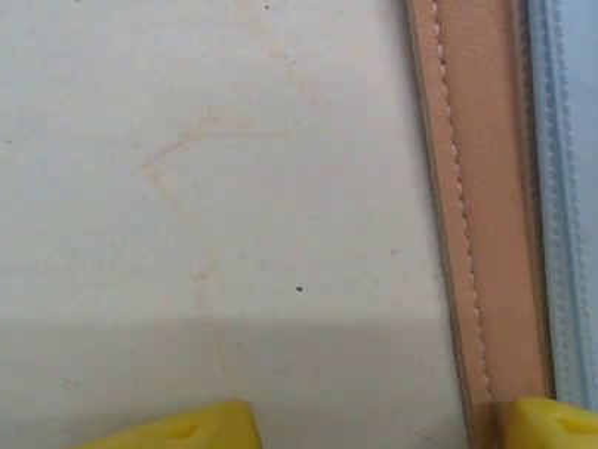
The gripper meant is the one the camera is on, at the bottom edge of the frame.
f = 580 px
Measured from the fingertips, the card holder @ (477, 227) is four centimetres away.
